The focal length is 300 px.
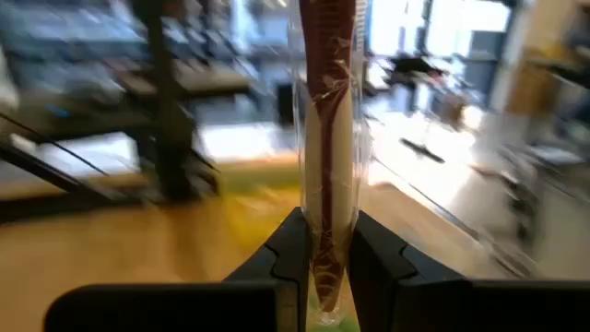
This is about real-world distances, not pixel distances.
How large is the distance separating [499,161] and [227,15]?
10.461ft

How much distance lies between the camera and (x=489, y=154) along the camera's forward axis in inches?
125.67

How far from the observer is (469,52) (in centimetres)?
401.5

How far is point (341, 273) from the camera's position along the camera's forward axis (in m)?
0.09

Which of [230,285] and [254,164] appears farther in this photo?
[254,164]

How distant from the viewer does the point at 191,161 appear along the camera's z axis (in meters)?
0.61

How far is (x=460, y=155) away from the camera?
124.05 inches

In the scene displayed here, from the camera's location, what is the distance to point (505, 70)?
392.8 cm

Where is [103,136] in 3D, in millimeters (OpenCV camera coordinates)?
(-566, -85, 850)

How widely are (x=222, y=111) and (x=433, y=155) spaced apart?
2.37 meters

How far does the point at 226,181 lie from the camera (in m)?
0.61

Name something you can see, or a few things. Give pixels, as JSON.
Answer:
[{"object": "wrapped toothbrush", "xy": [328, 138]}]

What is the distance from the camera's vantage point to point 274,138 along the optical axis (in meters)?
3.28

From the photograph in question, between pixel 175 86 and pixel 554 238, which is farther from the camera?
pixel 554 238

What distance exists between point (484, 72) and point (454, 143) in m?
1.44

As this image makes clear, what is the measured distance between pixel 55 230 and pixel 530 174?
1.97 meters

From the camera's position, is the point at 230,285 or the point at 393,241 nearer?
the point at 230,285

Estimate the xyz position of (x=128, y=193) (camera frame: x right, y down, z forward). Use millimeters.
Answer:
(-338, 54, 583)
